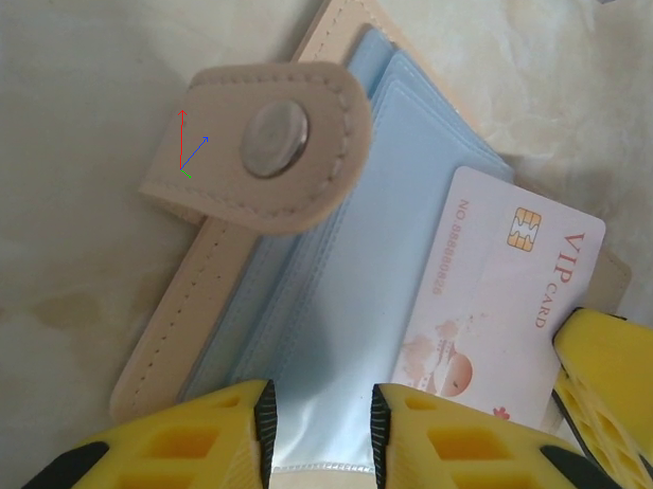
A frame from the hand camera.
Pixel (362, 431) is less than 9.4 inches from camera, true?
Yes

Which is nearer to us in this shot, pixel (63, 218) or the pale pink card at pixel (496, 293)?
Pixel (63, 218)

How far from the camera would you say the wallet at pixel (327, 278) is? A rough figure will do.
4 inches

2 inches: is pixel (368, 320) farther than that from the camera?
Yes

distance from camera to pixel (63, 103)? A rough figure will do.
3 inches

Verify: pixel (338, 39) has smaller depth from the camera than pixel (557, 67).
Yes

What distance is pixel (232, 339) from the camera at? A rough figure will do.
3 inches

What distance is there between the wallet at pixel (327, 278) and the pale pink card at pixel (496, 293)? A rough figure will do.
2 inches

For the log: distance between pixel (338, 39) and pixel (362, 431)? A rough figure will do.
4 inches

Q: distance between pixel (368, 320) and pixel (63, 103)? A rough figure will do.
3 inches

